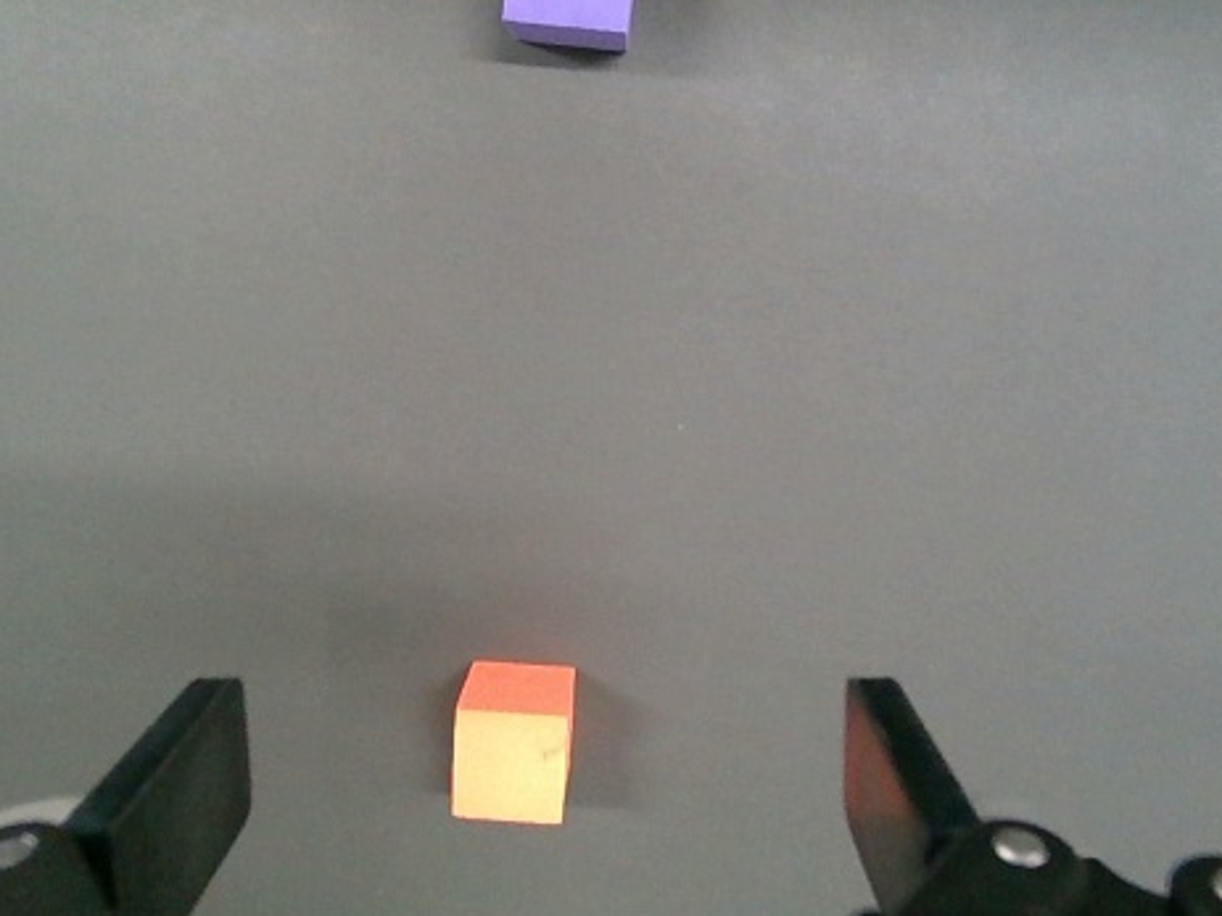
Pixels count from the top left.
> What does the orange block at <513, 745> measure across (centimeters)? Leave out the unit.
6.2
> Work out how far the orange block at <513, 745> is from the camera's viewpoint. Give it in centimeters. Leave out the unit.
54.3
